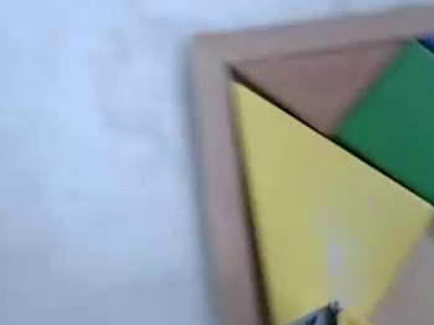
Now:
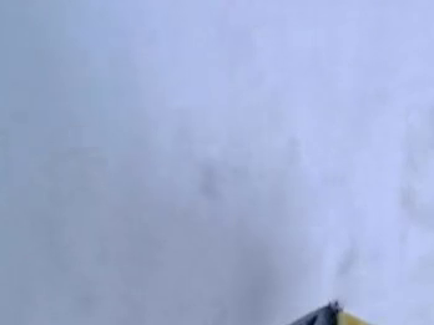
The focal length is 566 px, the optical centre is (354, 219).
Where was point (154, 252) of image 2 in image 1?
out of view
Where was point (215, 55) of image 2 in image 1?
out of view
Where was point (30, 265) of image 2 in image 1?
out of view
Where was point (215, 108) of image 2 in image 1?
out of view
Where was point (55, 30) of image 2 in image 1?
out of view
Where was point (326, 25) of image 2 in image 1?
out of view
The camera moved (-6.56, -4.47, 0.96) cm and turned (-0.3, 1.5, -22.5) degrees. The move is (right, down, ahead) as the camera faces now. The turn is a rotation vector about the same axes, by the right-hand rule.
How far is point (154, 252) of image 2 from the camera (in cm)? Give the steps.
Same point in image 1: out of view, so can't triangulate
Estimated depth ≈ 13.4 cm
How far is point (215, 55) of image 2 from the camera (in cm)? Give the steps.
Same point in image 1: out of view, so can't triangulate
Estimated depth ≈ 13.5 cm
